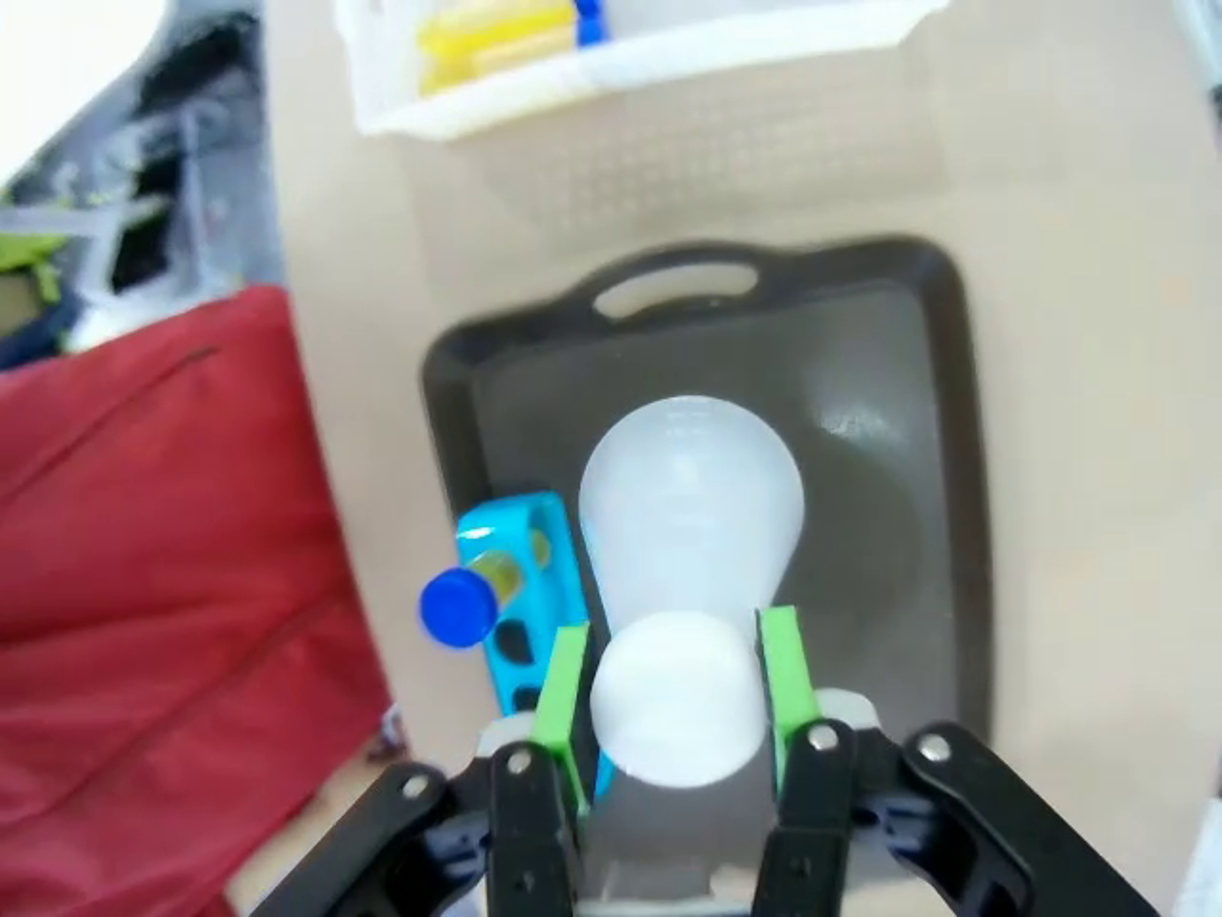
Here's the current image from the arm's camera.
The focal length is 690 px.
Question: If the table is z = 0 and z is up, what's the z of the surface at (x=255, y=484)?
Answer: 26 millimeters

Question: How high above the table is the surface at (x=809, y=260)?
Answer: 21 millimeters

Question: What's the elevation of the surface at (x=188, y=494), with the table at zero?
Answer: 73 millimeters

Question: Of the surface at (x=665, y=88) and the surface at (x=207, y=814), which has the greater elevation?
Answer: the surface at (x=207, y=814)

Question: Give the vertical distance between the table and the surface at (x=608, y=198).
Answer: 0 millimeters

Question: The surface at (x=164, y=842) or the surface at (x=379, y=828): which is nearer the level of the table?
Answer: the surface at (x=164, y=842)

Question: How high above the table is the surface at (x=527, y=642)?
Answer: 55 millimeters

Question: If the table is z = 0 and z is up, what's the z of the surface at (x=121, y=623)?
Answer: 138 millimeters

